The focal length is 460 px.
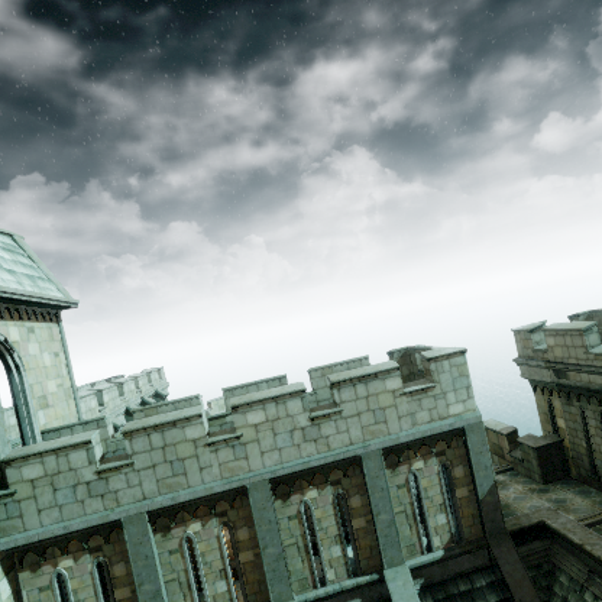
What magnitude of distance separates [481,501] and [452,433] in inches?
84.1

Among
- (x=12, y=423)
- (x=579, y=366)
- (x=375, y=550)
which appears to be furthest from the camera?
(x=12, y=423)

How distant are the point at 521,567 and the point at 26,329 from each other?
16948mm

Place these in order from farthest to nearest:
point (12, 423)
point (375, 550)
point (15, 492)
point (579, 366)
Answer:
point (12, 423)
point (579, 366)
point (375, 550)
point (15, 492)

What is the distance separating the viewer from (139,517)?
12.1 metres

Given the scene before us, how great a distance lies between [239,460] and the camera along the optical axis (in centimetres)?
1242

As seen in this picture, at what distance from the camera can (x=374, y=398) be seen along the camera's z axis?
507 inches

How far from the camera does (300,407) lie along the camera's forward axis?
12.7 m

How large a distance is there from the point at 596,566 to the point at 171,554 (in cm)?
1123

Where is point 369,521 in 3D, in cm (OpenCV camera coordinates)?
(202, 634, 1282)

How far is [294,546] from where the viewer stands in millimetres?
12590

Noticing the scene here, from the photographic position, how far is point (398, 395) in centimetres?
1294

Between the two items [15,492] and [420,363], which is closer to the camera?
[15,492]

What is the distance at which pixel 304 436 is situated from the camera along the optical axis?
41.4 ft

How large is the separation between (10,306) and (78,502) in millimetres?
6803

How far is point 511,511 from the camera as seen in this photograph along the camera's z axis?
1531 centimetres

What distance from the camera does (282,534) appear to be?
41.3 ft

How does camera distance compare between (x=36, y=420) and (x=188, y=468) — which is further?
(x=36, y=420)

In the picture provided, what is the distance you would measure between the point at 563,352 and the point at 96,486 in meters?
15.2

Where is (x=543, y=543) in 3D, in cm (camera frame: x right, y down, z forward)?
(738, 738, 1310)

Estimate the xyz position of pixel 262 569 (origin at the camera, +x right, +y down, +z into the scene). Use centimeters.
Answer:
(-99, 738, 1247)

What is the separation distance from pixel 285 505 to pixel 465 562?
5.62 meters
